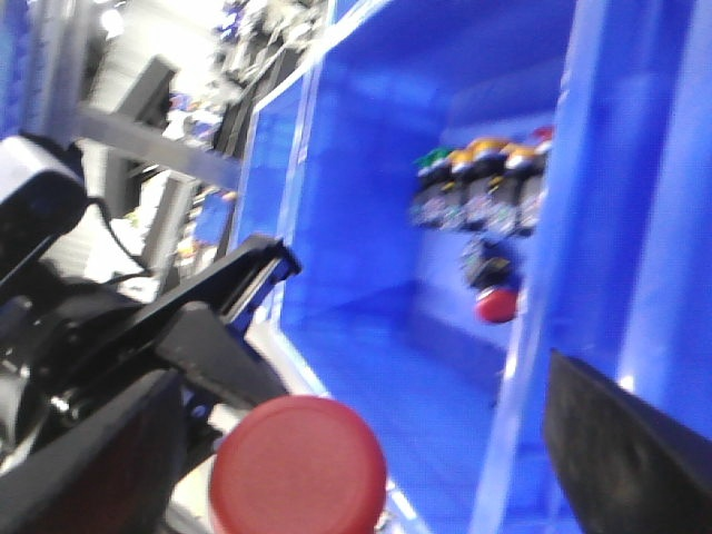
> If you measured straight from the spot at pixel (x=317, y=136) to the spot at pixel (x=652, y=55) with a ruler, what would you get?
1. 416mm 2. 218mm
1
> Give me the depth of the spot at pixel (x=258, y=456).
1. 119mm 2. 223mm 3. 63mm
1
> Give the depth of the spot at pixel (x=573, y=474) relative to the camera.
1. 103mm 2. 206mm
1
